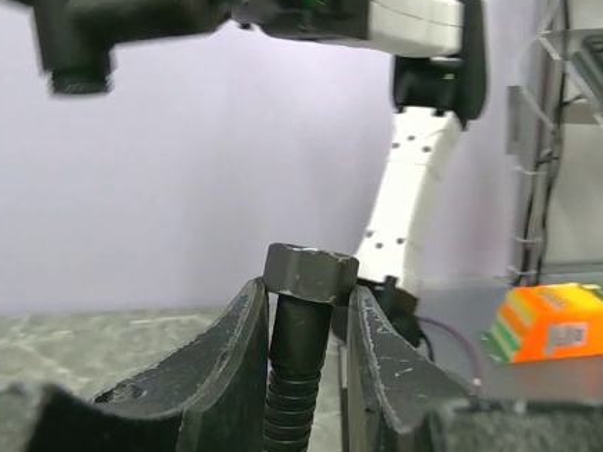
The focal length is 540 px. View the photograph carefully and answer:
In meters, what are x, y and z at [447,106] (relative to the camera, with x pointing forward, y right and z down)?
(0.559, 0.152, -0.125)

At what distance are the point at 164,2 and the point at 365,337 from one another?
0.418ft

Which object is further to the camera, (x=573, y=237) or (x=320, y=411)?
(x=573, y=237)

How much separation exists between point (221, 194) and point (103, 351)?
27.9cm

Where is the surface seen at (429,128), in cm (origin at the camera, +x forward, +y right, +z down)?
(56.3, 13.4, -10.2)

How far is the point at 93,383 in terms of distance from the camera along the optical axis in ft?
2.266

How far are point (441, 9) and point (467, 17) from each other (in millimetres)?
46

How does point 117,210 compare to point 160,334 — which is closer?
point 160,334

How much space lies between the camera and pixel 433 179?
1.861ft

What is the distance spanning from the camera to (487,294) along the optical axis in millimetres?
820

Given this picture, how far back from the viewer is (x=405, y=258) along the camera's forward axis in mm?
545

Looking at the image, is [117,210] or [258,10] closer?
[258,10]

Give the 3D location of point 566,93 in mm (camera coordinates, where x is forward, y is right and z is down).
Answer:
(719, 362, -181)

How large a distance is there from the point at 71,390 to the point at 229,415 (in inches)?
27.21

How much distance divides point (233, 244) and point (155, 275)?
139mm

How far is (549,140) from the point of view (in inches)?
29.83

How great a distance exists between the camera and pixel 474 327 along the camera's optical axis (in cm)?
73.3

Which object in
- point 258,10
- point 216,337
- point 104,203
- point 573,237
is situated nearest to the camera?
point 216,337

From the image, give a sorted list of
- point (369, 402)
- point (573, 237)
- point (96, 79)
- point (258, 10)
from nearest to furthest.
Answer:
point (369, 402), point (96, 79), point (258, 10), point (573, 237)

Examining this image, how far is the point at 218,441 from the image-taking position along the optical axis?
64 millimetres

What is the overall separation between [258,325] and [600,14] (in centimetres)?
90.0

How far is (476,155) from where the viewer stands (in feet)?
2.692

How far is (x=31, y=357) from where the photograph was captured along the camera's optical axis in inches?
29.86
